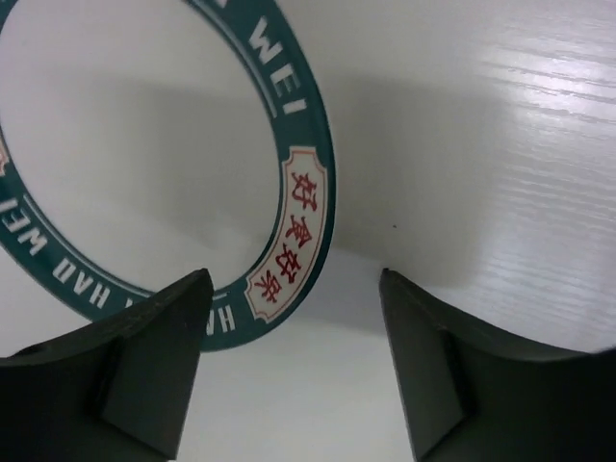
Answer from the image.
Camera-wise, the spot at pixel (454, 86) or the spot at pixel (352, 213), which is closer?
The spot at pixel (454, 86)
Camera-wise, the spot at pixel (360, 413) or the spot at pixel (434, 286), which is closer?
The spot at pixel (434, 286)
Camera-wise, the spot at pixel (179, 287) or the spot at pixel (29, 100), which is closer?
The spot at pixel (179, 287)
Estimate how far from the lens the spot at pixel (193, 234) is.
16.3cm
